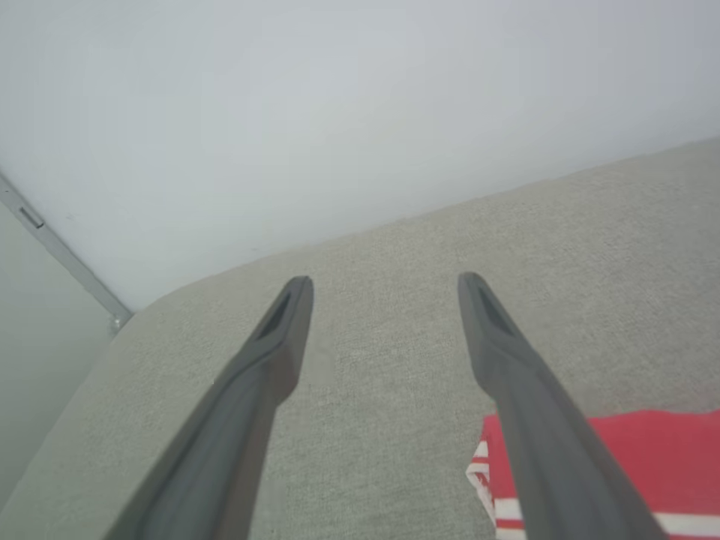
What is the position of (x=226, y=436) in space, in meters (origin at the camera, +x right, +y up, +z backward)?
(-0.022, -0.028, -0.066)

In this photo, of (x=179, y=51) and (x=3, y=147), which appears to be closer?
(x=179, y=51)

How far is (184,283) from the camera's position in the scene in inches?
28.17

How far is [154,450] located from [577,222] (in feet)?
1.300

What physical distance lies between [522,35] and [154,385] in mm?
587

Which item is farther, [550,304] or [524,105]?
[524,105]

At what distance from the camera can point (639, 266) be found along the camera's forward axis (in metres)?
0.256

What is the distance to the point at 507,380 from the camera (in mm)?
74

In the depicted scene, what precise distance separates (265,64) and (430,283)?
1.252 feet

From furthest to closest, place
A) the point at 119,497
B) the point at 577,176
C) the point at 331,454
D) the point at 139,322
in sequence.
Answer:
the point at 139,322 → the point at 577,176 → the point at 119,497 → the point at 331,454

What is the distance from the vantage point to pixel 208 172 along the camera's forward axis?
0.585 meters

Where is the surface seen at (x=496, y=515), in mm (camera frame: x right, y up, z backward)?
(66, -121, -175)

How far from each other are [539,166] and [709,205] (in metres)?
0.301

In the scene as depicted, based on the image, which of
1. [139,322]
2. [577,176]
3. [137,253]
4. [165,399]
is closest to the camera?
[165,399]

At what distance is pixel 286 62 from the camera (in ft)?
1.606

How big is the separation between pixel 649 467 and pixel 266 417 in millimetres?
189

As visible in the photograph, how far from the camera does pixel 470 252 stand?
33.9 cm

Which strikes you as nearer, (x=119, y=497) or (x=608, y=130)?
(x=119, y=497)

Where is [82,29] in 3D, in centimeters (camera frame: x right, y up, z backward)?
(-34.8, 30.1, -47.1)

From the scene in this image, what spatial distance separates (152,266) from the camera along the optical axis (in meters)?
0.695

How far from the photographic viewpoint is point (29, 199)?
0.614 m

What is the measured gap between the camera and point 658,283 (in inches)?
9.40

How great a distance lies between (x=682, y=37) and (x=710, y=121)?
6.10 inches
